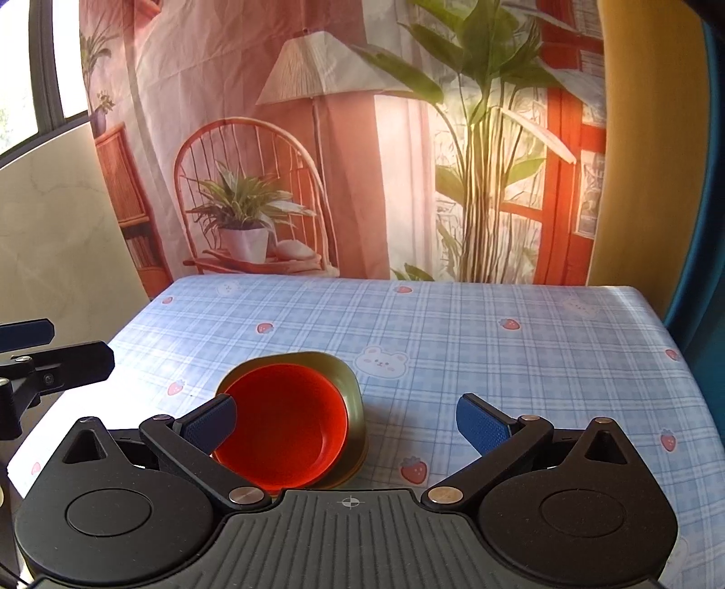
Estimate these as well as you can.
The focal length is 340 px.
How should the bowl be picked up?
Grip it gently by the rim and keep it level while lifting.
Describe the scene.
A black two-fingered gripper is over a table with a blue checked cover printed with strawberries. A red bowl sits inside an olive-coloured dish on the table. Behind it hangs a printed backdrop showing a chair, a lamp and potted plants.
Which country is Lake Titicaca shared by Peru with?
Peru shares Lake Titicaca with Bolivia.
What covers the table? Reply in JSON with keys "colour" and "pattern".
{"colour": "light blue and white", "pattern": "checked with strawberries"}
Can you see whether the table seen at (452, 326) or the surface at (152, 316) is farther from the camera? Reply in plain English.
That's the surface at (152, 316).
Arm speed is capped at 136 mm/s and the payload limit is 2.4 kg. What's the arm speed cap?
The arm speed is capped at 136 mm/s.
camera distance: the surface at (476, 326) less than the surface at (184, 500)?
no
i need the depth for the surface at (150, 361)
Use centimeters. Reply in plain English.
The depth is 46.9cm.
